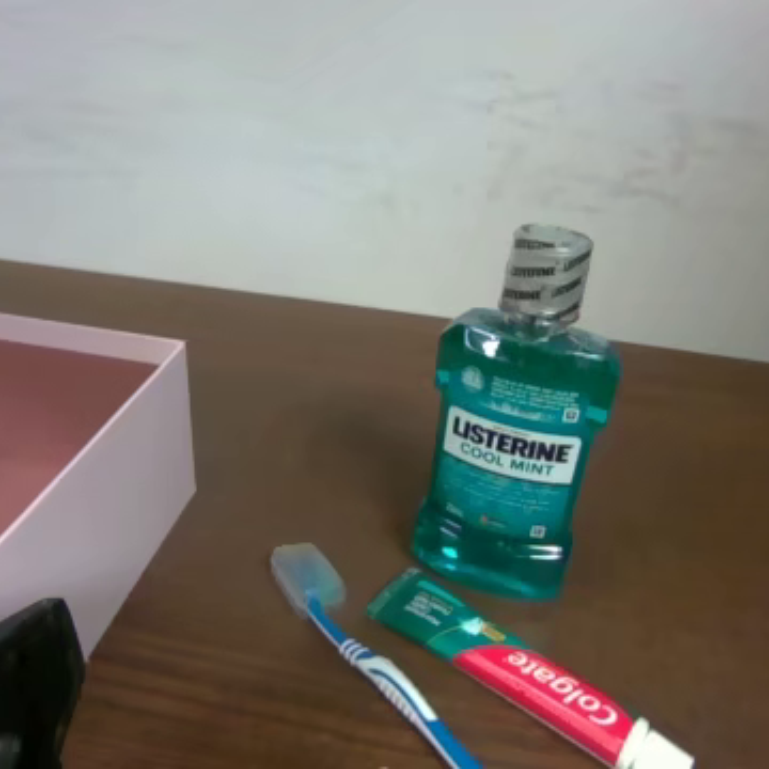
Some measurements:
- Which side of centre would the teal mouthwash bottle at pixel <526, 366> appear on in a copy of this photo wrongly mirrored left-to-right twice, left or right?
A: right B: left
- A
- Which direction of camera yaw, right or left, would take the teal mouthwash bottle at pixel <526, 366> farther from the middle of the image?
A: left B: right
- A
